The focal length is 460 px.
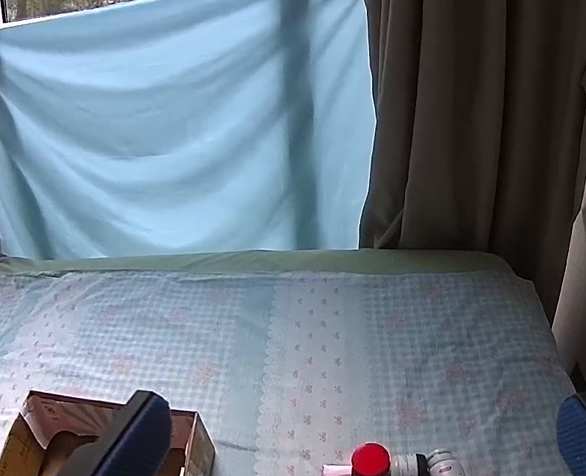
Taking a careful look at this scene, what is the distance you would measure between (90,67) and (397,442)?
114.3 centimetres

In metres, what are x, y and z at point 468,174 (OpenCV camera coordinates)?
(0.368, -0.138, 0.915)

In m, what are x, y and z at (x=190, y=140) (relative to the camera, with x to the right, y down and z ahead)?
(-0.279, -0.260, 1.190)

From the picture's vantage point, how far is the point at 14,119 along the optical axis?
1177mm

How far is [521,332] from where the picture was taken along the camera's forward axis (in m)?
0.764

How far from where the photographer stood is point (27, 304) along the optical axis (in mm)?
1007

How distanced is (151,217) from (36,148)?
17.13 inches

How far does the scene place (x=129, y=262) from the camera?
1.097 m

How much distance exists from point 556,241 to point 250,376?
0.724 metres

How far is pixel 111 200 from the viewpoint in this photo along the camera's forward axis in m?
1.304

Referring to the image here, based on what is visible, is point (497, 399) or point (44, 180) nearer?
point (497, 399)

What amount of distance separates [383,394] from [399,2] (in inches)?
26.17

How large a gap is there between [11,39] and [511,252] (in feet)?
4.881

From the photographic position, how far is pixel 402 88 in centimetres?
82.0

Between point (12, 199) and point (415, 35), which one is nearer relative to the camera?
point (415, 35)

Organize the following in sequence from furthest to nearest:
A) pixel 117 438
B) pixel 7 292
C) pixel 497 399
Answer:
pixel 7 292
pixel 497 399
pixel 117 438

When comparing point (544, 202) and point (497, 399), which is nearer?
point (497, 399)

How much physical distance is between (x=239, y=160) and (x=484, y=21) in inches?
28.41

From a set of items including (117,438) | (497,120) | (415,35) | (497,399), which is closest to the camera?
(117,438)

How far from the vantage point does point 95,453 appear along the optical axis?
88 millimetres

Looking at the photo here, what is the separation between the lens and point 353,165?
119.1 centimetres

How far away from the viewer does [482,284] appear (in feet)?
2.917

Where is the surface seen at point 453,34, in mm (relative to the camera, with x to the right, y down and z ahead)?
(273, -370, 723)
